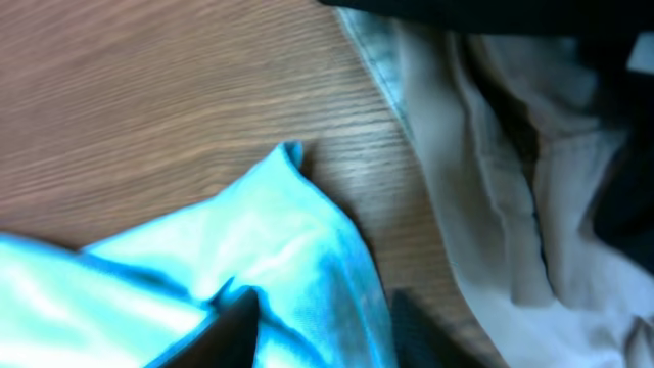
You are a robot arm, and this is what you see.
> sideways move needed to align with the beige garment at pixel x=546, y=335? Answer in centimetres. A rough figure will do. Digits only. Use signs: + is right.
7
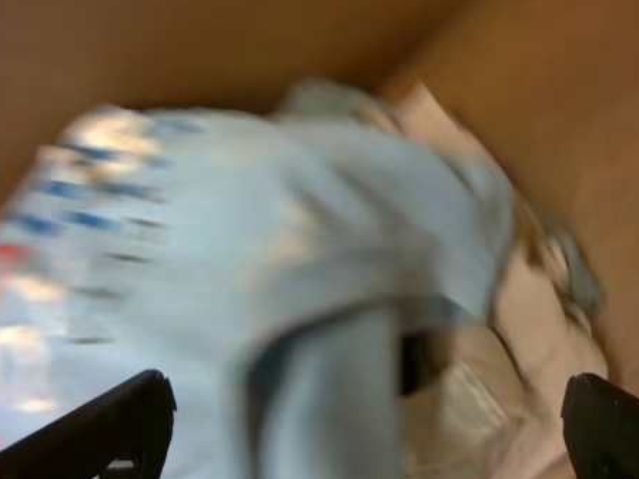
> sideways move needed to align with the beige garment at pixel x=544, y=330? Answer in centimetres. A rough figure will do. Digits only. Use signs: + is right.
10
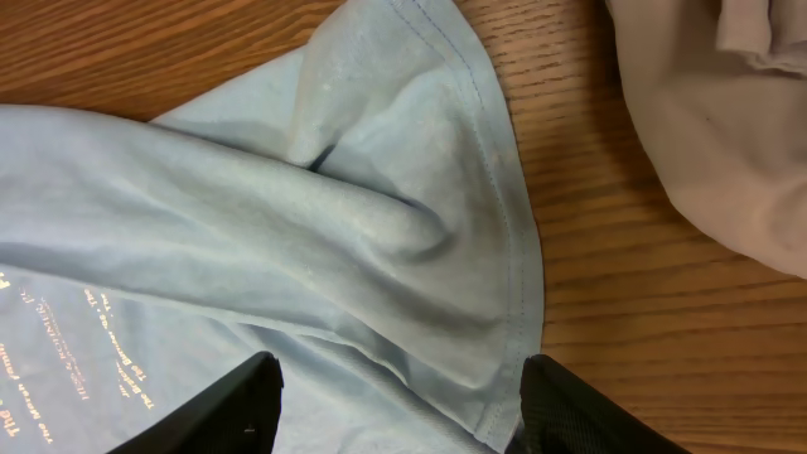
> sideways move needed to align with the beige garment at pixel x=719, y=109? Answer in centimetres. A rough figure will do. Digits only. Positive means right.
8
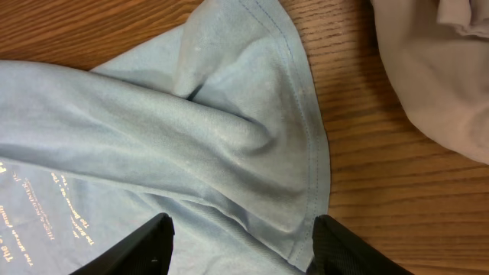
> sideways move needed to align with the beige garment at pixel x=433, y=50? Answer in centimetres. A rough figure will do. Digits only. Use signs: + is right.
8
